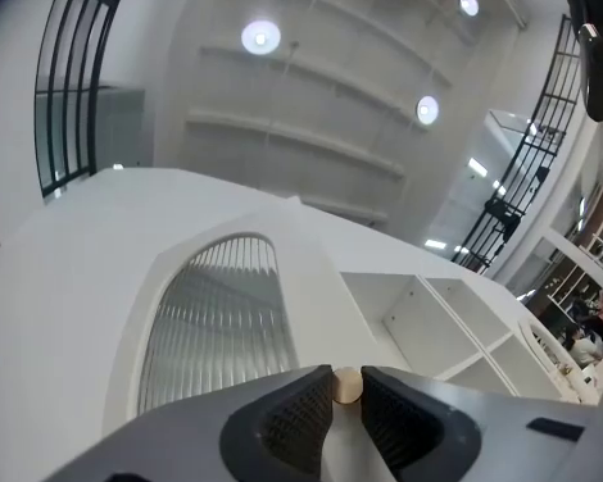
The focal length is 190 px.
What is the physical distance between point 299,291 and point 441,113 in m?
5.19

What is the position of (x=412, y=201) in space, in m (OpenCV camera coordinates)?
(2.970, -1.165, 4.758)

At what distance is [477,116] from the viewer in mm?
3068

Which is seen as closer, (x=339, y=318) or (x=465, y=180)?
(x=339, y=318)

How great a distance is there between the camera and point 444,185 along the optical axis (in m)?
4.13

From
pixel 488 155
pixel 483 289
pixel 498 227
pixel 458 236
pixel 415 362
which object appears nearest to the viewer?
pixel 415 362

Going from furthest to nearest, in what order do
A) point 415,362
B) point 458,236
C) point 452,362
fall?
point 458,236, point 415,362, point 452,362

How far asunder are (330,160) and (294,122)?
1.14 meters

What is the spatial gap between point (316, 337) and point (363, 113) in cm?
480.4

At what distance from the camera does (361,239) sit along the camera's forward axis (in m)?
1.30

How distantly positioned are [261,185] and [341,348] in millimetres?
4528

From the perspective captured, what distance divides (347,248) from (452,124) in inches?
184.94

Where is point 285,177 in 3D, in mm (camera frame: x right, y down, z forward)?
(-377, -1417, 4381)

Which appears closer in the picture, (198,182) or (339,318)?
(339,318)

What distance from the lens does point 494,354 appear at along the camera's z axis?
0.39 m

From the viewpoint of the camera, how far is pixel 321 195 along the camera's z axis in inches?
185.79

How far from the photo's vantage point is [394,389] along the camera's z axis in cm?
6.4

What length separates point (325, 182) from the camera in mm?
4584

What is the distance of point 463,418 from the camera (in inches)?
1.20

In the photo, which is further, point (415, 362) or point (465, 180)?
point (465, 180)

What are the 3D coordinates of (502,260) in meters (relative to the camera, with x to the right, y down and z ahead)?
(3.604, 0.225, 2.364)

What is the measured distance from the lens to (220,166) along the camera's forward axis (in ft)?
13.15

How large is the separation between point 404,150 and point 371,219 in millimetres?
2021
